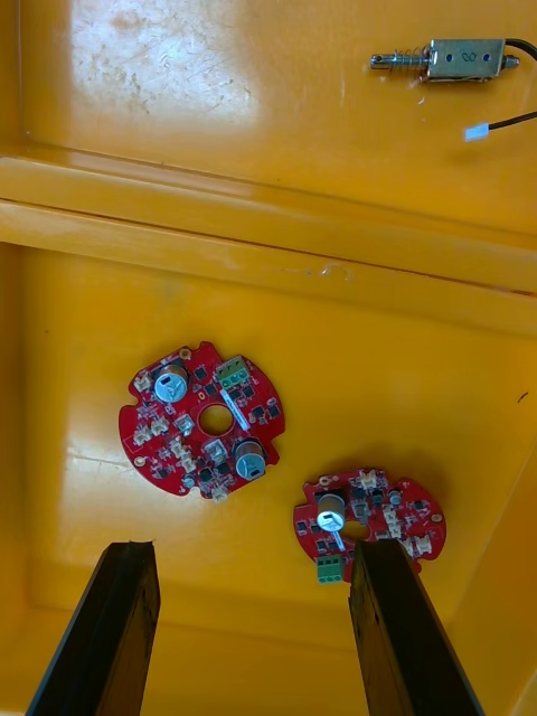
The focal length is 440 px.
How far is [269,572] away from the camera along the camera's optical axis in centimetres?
29.8

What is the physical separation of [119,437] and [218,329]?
0.093m

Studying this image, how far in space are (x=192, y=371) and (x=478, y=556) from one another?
22.4 centimetres

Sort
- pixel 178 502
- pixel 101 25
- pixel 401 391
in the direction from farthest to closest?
1. pixel 178 502
2. pixel 401 391
3. pixel 101 25

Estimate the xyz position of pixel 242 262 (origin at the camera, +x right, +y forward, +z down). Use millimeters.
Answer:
(-6, 161, -31)

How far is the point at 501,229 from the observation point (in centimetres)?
21.5

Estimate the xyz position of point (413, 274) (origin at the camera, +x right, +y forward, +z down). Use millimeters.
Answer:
(57, 161, -27)

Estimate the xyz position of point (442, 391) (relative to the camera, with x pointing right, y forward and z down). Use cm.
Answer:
(10.4, 24.7, 2.5)

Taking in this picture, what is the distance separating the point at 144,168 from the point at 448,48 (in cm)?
14.1

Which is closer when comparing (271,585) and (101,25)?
(101,25)

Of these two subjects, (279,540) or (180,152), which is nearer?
(180,152)

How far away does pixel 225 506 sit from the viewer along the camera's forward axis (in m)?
0.279

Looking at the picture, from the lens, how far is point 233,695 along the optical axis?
0.291m

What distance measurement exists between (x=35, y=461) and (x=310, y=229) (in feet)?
0.744

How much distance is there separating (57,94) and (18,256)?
81mm

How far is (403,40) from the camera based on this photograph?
0.190 metres

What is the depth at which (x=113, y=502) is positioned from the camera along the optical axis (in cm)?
28.2

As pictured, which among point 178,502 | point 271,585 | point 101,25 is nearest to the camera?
point 101,25

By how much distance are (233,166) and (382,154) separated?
0.071 metres

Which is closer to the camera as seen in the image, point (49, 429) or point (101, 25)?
point (101, 25)

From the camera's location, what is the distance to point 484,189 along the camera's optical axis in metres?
0.210

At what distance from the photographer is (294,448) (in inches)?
10.32

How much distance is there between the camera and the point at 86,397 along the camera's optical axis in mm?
256
